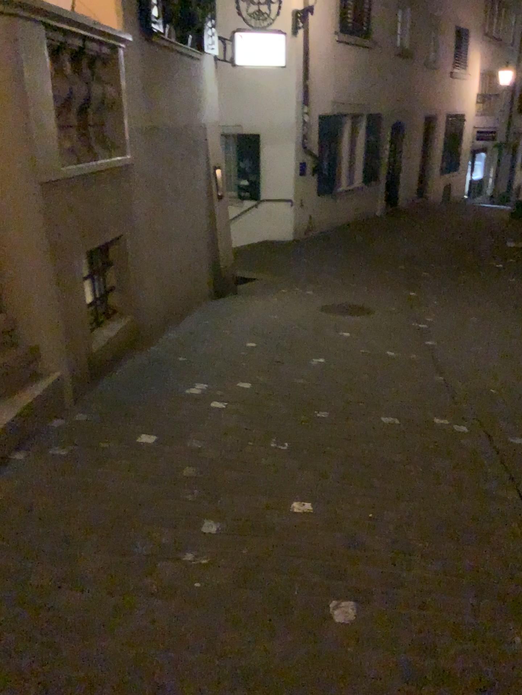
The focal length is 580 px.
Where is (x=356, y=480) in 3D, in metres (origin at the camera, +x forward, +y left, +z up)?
(2.90, -0.49, -0.71)

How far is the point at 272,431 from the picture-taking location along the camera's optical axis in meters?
3.43

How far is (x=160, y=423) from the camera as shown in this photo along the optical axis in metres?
3.45

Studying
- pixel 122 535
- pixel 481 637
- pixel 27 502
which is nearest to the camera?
pixel 481 637

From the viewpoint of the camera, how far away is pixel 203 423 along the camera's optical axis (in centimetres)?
349

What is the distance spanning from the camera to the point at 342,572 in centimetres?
218

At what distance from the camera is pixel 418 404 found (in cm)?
399

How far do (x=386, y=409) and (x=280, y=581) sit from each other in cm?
197

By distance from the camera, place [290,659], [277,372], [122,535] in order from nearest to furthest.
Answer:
[290,659]
[122,535]
[277,372]

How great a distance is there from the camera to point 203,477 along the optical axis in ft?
9.35

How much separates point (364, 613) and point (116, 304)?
3.39 metres

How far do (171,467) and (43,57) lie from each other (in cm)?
234

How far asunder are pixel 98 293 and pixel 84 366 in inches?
31.1

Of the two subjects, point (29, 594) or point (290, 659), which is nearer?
point (290, 659)

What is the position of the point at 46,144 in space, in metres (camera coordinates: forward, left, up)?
(3.21, 1.19, 1.10)

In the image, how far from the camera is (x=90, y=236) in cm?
395

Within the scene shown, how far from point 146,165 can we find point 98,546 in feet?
11.7

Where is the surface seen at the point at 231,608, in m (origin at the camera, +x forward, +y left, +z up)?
(1.97, 0.10, -0.92)

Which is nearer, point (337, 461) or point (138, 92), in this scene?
point (337, 461)

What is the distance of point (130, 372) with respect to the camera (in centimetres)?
436

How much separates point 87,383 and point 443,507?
250cm

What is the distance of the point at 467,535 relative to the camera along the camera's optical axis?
8.11ft
